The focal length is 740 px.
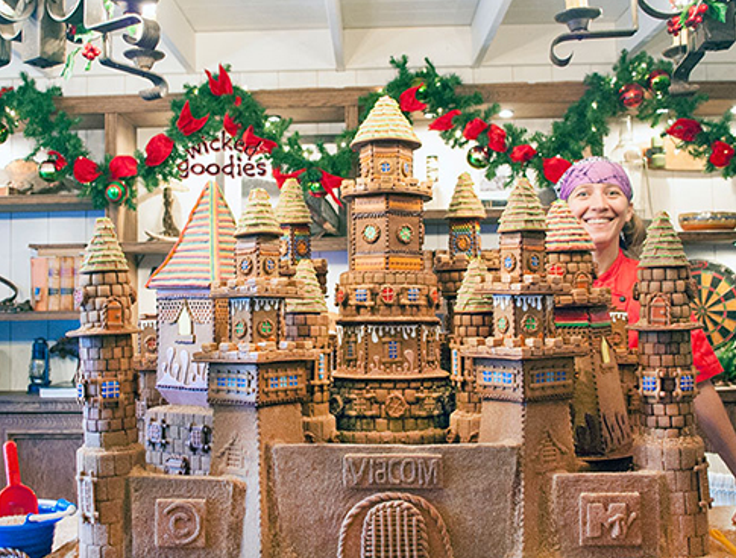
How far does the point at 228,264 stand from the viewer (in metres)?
2.54

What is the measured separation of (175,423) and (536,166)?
3.31 metres

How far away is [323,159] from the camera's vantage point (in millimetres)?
4923

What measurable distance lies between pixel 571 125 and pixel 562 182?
207 centimetres

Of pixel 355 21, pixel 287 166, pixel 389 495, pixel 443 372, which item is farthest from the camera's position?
pixel 287 166

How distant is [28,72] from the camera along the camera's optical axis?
18.5 ft

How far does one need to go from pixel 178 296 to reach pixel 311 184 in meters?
2.47

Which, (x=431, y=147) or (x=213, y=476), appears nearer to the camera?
(x=213, y=476)

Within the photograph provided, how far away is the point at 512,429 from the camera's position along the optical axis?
214cm

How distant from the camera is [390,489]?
83.5 inches

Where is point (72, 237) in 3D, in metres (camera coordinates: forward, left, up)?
(5.90, 2.33, 0.33)

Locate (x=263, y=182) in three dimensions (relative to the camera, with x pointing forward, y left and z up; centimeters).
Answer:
(566, 80, 74)

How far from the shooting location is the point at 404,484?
6.95ft

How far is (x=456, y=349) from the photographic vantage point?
249 cm

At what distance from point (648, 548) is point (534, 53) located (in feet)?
13.4

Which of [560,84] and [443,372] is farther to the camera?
[560,84]

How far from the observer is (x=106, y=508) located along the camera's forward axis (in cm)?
220

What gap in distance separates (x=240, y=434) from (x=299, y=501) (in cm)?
27

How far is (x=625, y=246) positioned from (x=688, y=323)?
1376 millimetres

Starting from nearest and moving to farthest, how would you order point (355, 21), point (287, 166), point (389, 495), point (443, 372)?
point (389, 495), point (443, 372), point (355, 21), point (287, 166)

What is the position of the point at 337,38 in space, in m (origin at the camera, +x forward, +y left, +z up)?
(3.07, 0.13, 1.00)

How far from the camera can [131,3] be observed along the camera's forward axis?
2.02m

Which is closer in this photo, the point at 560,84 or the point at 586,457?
the point at 586,457
